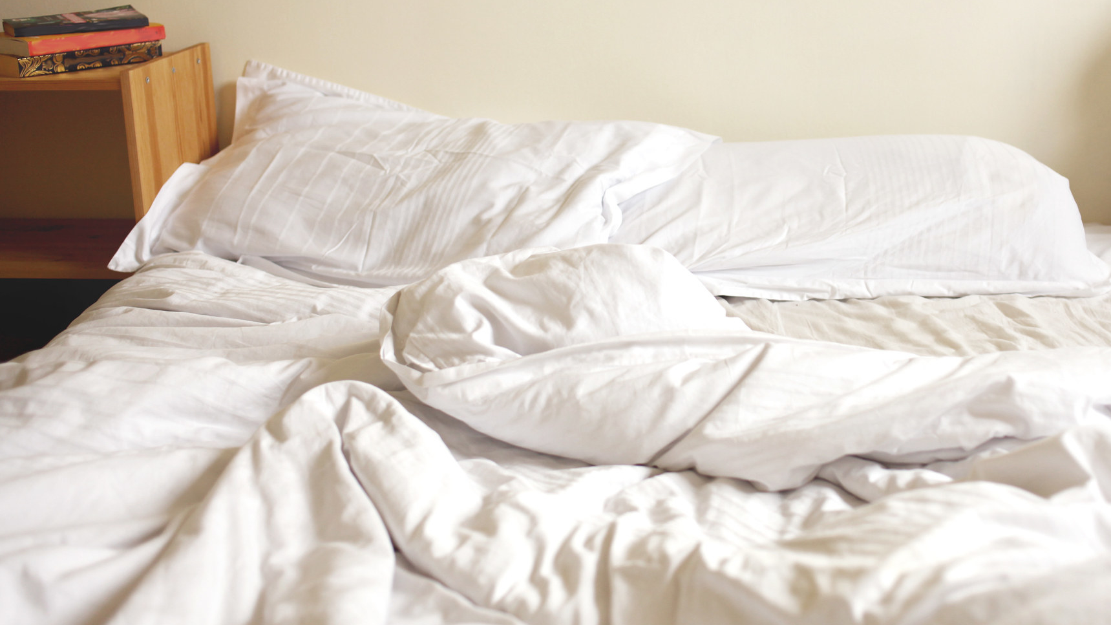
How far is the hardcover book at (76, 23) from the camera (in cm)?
169.0
